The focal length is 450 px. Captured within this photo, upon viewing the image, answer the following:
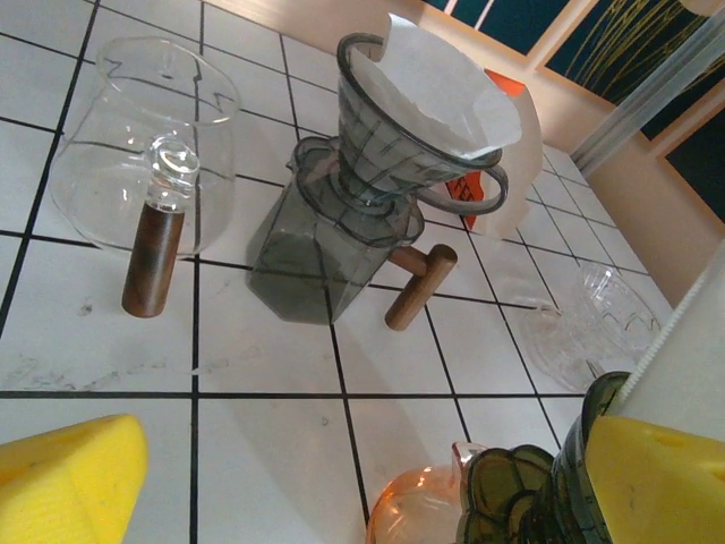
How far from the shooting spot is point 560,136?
0.852m

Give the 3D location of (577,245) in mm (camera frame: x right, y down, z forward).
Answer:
(312, -42, 642)

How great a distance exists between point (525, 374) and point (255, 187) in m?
0.298

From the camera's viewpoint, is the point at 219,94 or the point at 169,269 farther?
the point at 219,94

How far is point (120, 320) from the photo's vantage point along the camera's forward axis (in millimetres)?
266

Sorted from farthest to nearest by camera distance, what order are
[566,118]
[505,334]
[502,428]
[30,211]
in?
1. [566,118]
2. [505,334]
3. [502,428]
4. [30,211]

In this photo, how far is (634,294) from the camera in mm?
612

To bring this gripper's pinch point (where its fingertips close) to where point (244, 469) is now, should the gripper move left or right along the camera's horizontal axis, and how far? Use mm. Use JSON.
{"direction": "left", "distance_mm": 66}

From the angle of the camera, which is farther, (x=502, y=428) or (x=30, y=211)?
(x=502, y=428)

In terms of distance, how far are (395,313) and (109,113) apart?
0.281 metres

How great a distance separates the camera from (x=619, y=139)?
33.02 inches

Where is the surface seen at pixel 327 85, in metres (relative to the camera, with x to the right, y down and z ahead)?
(-0.041, -0.239, 0.566)

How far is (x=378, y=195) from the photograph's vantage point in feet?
0.863

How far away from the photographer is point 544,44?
689 mm

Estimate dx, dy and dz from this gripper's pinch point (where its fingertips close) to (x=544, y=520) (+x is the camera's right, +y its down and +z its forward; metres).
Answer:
(0.070, 0.061, 0.077)

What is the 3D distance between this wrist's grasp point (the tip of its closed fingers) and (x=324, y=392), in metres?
0.216

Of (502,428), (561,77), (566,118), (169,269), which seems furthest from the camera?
(566,118)

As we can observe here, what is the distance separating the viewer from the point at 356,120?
0.221 meters

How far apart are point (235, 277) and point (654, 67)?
2.721 feet

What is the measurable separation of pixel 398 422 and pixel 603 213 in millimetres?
640

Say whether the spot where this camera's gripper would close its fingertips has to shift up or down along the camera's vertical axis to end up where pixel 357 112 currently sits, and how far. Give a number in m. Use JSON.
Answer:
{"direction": "up", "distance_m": 0.112}

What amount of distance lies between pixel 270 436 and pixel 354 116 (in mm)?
189

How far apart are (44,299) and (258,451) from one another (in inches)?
5.88

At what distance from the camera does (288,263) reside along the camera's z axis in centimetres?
29.0

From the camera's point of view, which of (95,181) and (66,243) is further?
(95,181)

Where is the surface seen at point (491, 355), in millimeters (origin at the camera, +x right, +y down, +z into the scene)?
(119, 74, 408)

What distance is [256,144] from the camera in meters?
0.427
